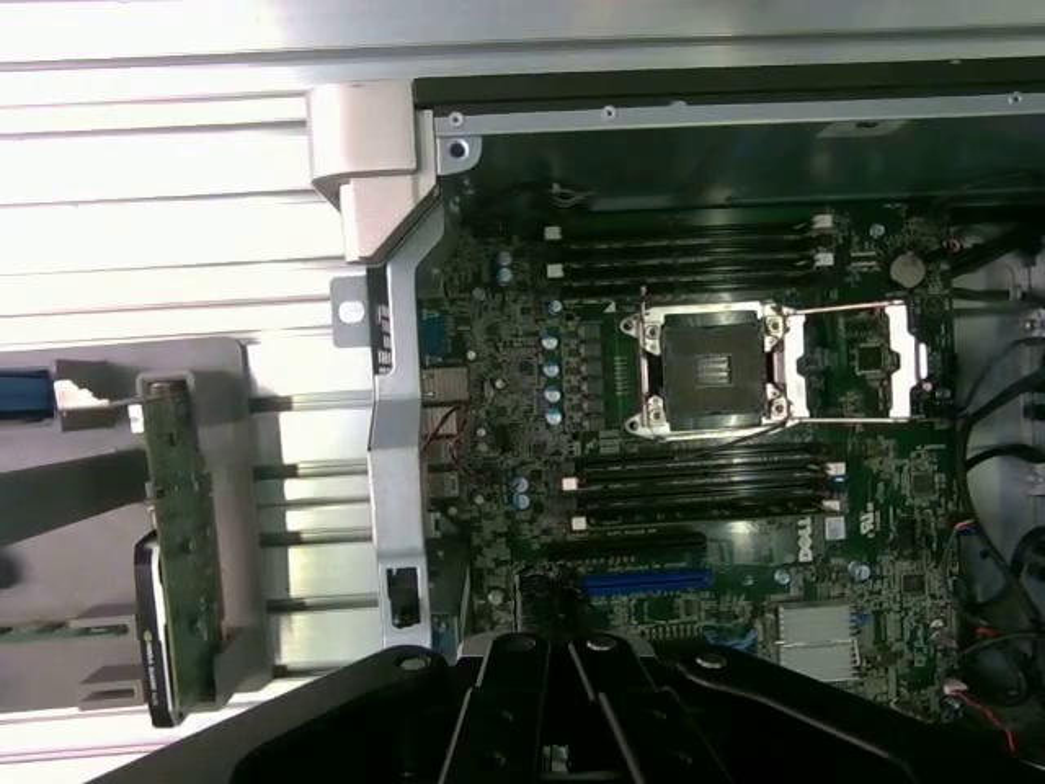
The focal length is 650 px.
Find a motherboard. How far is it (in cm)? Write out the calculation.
Position in the image: (688, 425)
Edge pixels: (683, 212), (690, 642)
Size in the image = √((690 − 683)² + (642 − 212)²) = 430 px
True size ≈ 24.3 cm
Distance = focal length × true size ÷ size in the image = 650 × 24.3 ÷ 430 = 36.7 cm
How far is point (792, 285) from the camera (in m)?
0.360
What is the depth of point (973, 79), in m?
0.211
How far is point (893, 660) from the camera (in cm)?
37.2
